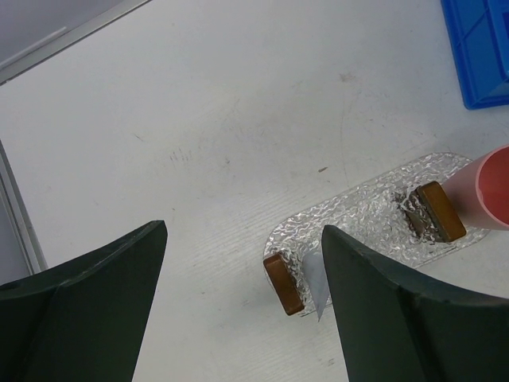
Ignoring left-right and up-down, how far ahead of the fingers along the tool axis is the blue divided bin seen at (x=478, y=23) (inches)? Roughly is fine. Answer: About 11 in.
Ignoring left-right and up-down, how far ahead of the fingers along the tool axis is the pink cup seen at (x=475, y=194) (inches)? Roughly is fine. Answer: About 4 in.
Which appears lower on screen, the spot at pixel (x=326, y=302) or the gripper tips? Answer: In the photo, the spot at pixel (x=326, y=302) appears lower than the gripper tips.
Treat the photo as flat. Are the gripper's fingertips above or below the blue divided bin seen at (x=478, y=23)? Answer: In the photo, the gripper's fingertips are below the blue divided bin seen at (x=478, y=23).
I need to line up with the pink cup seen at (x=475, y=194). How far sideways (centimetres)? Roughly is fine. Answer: Should be 20 cm right.
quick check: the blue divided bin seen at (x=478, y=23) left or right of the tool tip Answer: Right, as far as I can tell.
